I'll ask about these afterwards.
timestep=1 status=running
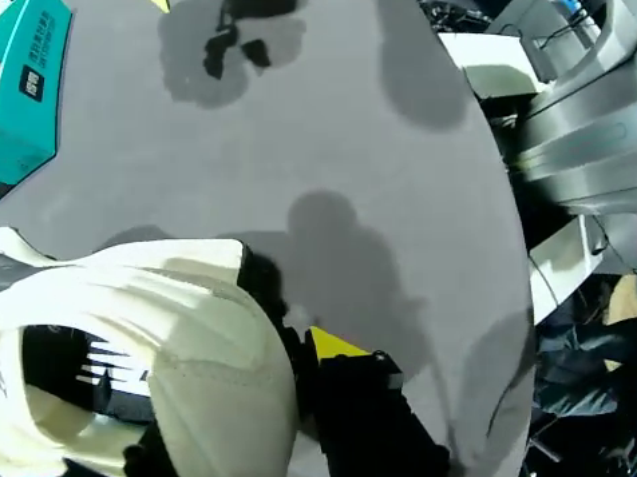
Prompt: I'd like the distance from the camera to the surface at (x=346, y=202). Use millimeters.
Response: Around 312mm

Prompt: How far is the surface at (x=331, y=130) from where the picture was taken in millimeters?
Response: Around 312mm

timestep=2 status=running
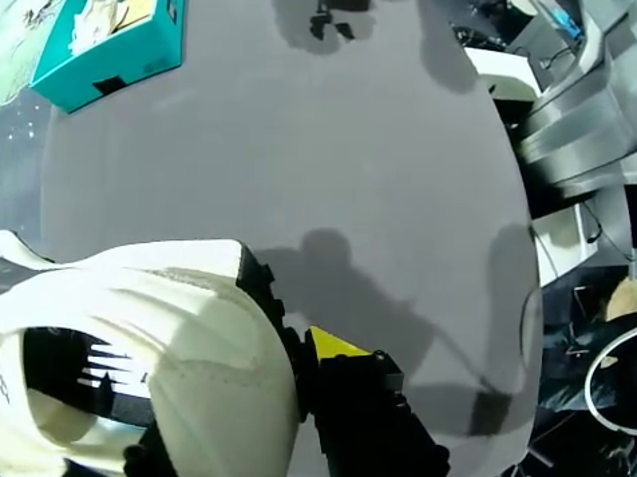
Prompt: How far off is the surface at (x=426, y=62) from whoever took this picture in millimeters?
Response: Around 462mm

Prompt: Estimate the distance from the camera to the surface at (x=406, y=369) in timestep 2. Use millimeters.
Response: Around 410mm

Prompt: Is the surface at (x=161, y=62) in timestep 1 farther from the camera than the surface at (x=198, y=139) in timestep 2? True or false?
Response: False

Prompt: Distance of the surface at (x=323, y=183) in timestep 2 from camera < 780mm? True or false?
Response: True

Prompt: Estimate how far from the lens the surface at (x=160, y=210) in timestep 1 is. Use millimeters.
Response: Around 290mm

